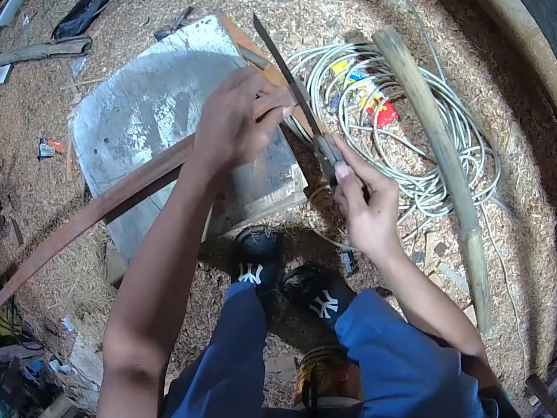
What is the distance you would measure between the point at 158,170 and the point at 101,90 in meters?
0.191

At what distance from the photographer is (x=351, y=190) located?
0.928ft

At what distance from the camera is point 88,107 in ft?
1.101

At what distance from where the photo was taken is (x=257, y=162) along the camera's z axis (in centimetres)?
35.3

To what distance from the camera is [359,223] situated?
0.278m

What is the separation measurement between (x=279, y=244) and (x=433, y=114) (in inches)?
15.91

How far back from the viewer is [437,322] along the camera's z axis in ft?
0.912

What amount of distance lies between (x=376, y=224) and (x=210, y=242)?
41.5cm

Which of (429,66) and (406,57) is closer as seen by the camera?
(406,57)

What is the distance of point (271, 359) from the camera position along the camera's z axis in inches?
25.32

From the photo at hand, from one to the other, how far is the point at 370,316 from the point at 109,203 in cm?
47.0

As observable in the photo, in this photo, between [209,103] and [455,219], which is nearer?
[209,103]

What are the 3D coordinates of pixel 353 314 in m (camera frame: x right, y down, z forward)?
(0.150, 0.210, 0.487)

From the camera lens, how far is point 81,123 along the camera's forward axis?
1.114 feet

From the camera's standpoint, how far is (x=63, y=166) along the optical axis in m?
0.591

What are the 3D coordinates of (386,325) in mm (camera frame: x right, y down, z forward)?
(168, 180, 359)

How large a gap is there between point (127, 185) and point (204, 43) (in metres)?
0.237

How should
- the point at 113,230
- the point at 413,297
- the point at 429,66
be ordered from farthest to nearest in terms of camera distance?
the point at 429,66, the point at 113,230, the point at 413,297

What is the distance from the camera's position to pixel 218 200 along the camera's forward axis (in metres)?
0.358

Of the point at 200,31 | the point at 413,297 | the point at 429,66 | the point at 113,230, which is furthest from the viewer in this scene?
the point at 429,66

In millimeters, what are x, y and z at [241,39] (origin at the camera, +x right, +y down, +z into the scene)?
(-81, -375, 494)

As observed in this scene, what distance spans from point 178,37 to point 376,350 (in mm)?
549

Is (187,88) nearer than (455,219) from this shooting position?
Yes
